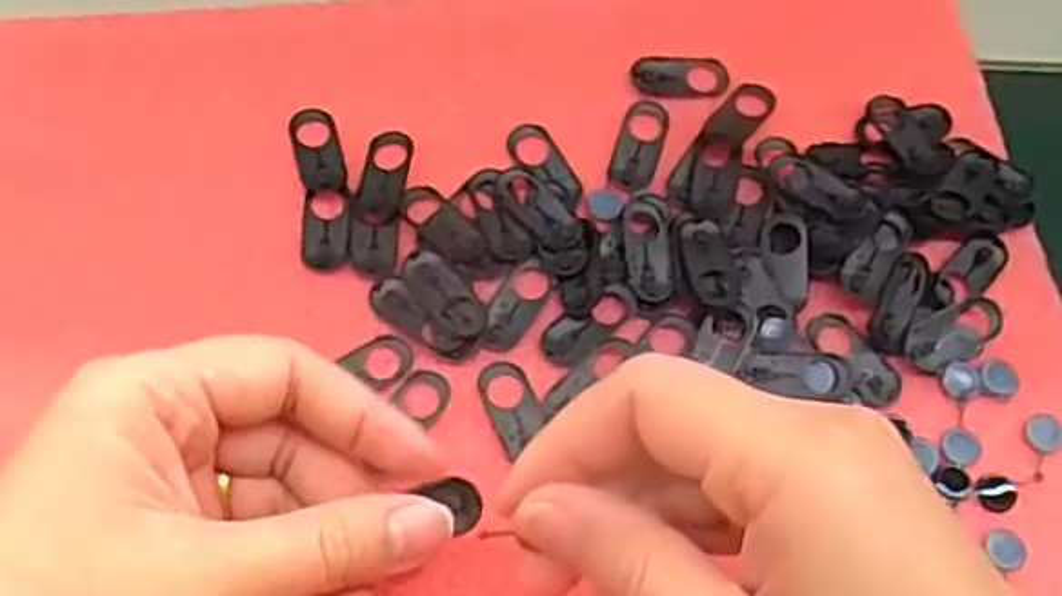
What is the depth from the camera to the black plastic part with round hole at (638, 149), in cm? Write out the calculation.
Opposite edges: (652, 101), (626, 191)
True size parallel to the image plane ≈ 3.0 cm
Size in the image = sqrt((652 - 626)^2 + (191 - 101)^2) = 94 px
Focal length ≈ 1020 px
Distance from the camera = focal length * true size / size in the image = 1020 * 3.0 / 94 = 32.6 cm
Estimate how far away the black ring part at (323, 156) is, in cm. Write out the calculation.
Opposite edges: (306, 108), (327, 191)
True size parallel to the image plane ≈ 2.6 cm
Size in the image = sqrt((327 - 306)^2 + (191 - 108)^2) = 86 px
Distance from the camera = focal length * true size / size in the image = 1020 * 2.6 / 86 = 30.8 cm
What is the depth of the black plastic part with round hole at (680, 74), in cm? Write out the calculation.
Opposite edges: (630, 77), (729, 77)
True size parallel to the image plane ≈ 3.2 cm
Size in the image = 729 - 630 = 99 px
Distance from the camera = focal length * true size / size in the image = 1020 * 3.2 / 99 = 33.0 cm
